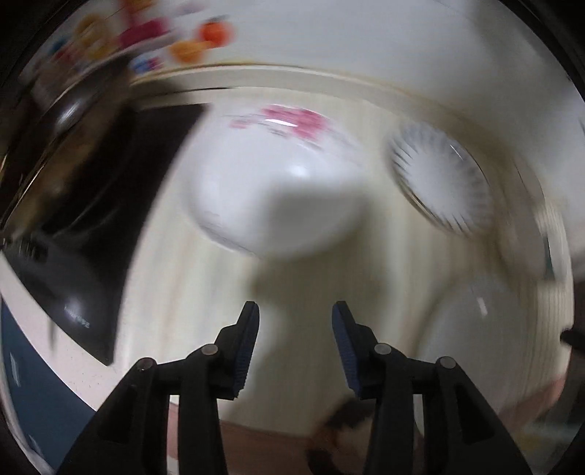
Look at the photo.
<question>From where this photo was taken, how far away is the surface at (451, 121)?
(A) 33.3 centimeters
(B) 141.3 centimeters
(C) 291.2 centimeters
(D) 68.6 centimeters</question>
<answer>A</answer>
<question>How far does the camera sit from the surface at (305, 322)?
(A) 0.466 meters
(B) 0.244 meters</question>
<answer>B</answer>
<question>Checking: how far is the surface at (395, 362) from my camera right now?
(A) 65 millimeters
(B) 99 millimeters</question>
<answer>A</answer>
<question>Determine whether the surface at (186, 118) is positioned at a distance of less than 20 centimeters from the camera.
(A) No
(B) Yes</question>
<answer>A</answer>
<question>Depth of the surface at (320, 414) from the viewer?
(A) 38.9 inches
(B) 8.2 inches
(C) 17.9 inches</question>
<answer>B</answer>
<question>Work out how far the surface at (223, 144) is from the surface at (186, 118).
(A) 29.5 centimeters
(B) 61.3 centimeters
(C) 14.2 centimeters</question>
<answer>C</answer>
